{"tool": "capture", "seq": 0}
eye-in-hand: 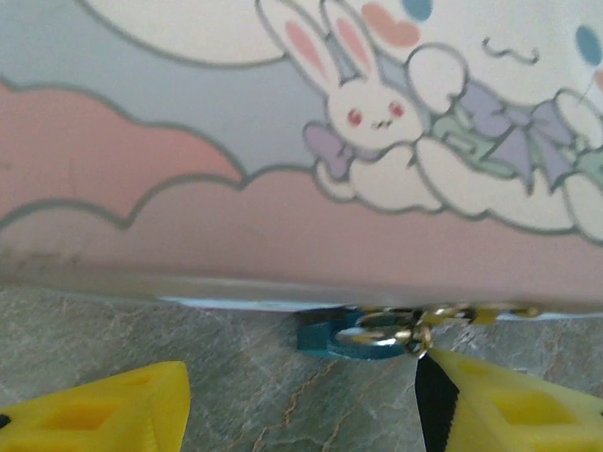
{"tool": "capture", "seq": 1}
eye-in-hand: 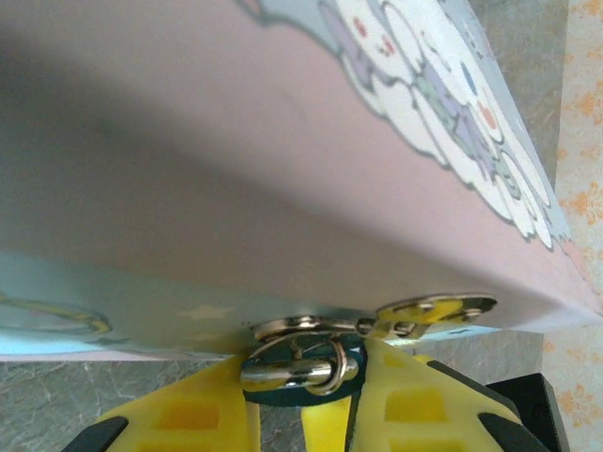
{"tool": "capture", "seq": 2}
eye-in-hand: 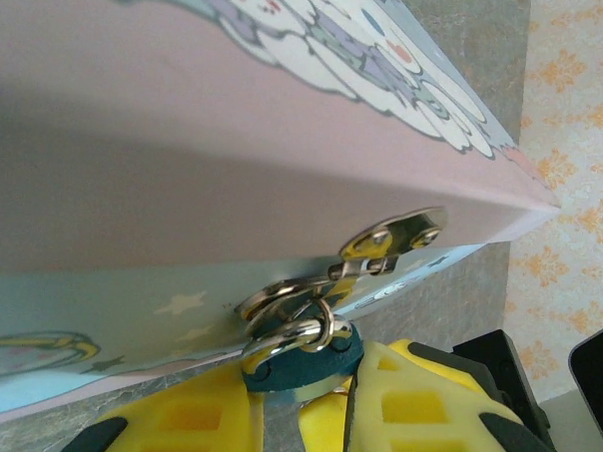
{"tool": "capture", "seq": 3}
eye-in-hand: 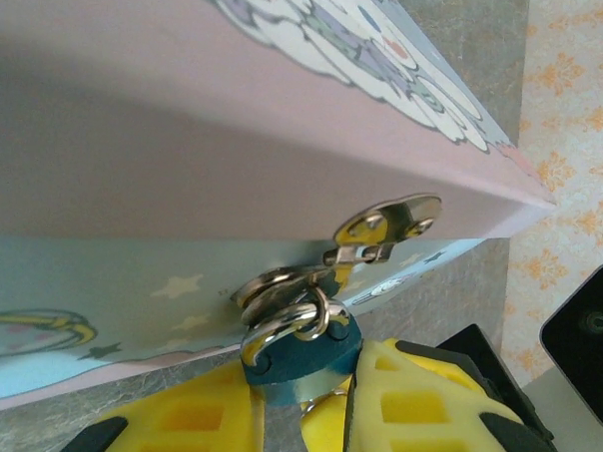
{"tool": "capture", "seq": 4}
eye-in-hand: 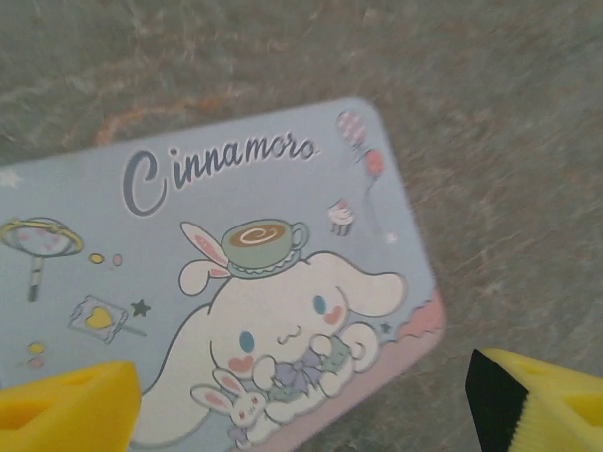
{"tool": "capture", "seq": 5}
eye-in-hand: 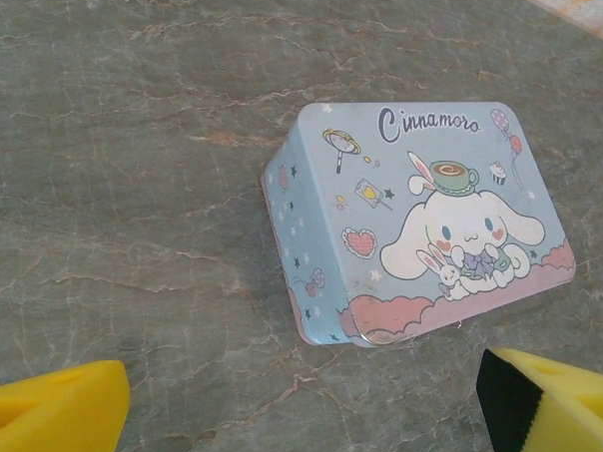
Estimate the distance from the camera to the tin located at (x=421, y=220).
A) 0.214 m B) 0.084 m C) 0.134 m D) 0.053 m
A
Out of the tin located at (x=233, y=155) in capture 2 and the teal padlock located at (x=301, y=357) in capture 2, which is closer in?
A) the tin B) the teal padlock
A
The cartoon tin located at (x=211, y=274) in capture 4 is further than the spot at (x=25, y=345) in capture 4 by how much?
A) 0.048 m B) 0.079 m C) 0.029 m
C
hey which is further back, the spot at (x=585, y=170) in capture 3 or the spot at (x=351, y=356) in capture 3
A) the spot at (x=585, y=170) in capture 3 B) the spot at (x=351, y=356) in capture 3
A
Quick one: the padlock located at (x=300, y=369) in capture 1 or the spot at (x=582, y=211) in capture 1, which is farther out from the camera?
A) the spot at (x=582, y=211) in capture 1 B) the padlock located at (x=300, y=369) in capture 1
A
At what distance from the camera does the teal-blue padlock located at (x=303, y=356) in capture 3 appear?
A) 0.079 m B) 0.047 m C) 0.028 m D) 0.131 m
A
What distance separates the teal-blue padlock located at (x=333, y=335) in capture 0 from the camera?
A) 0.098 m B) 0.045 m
A
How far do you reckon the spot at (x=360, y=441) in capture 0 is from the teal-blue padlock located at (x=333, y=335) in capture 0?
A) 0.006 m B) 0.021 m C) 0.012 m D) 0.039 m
D
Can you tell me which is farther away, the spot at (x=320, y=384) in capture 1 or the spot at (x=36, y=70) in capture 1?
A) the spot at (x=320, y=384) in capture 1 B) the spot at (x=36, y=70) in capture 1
A
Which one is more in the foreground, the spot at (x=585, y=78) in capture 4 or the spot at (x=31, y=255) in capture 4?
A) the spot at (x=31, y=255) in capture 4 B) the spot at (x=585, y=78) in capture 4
A
